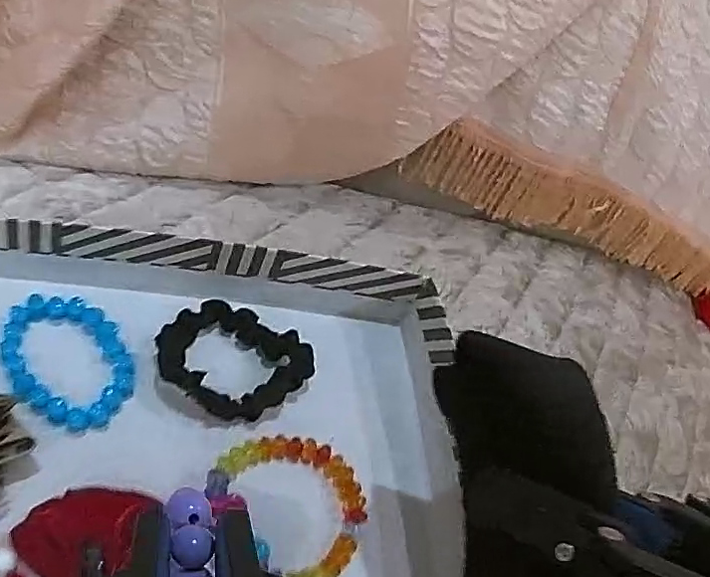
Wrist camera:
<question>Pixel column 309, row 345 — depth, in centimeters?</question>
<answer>It's 27.9cm away.</answer>
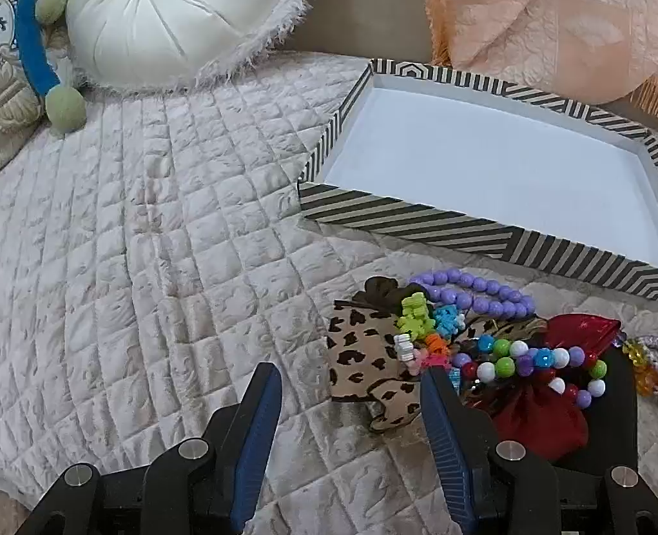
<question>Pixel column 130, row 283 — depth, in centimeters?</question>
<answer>It's 26.0cm away.</answer>
